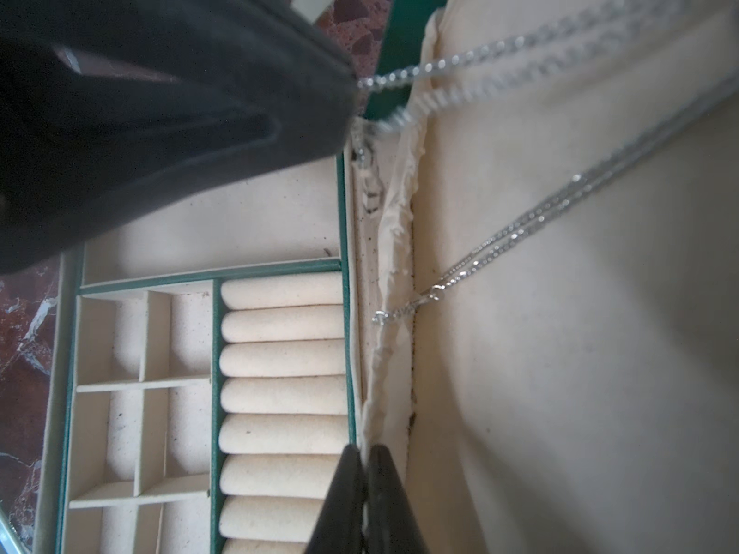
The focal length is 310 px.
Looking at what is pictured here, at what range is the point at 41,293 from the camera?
243 millimetres

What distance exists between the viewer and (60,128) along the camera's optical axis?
6.3 centimetres

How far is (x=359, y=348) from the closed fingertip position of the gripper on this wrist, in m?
0.044

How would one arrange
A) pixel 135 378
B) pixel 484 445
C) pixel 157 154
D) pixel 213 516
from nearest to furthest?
1. pixel 157 154
2. pixel 484 445
3. pixel 213 516
4. pixel 135 378

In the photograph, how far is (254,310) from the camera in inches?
7.67

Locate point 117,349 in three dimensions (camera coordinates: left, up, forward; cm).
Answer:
(18.5, -5.0, 22.5)

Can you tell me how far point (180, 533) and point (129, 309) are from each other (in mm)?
145

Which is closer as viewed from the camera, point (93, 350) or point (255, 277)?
point (255, 277)

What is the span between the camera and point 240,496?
18.9cm

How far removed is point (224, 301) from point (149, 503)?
125 millimetres

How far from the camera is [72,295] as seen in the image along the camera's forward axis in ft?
0.725

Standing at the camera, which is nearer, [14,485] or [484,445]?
[484,445]

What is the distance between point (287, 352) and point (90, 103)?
0.473 ft

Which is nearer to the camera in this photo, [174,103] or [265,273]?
[174,103]

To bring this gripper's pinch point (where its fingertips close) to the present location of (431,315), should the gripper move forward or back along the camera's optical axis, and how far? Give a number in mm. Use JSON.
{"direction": "forward", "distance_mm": 30}

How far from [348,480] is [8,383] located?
32.3 cm

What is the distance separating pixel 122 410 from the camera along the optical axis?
210 mm

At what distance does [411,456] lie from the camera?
12.2cm

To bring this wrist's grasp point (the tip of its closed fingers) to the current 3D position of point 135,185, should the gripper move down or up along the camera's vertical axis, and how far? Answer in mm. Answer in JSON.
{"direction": "up", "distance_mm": 68}

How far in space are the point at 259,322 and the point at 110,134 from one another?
139 mm

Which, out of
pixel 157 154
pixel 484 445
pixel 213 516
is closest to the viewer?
pixel 157 154

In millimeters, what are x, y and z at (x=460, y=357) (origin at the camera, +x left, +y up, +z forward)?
(-31, -26, 107)

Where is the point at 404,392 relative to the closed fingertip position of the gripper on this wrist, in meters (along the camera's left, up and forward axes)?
(-0.015, 0.007, 0.032)

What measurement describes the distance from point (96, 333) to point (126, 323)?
0.064ft

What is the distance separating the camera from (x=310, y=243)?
0.651 ft

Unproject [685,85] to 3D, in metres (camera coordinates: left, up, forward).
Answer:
(-0.052, 0.029, 0.052)

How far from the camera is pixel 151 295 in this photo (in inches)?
8.26
